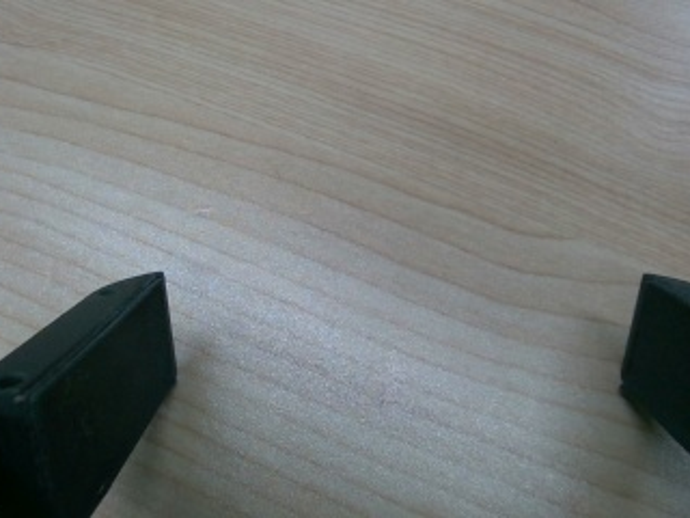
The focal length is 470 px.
- more distant of the point at <458, 283> / the point at <24, 35>: The point at <24, 35>.
- depth at the point at <688, 478>: 86 mm.
- deeper object, the point at <108, 244> vs the point at <583, 419>: The point at <108, 244>.
- depth at the point at <434, 290>: 104 mm.
- depth of the point at <412, 329>: 100 mm.
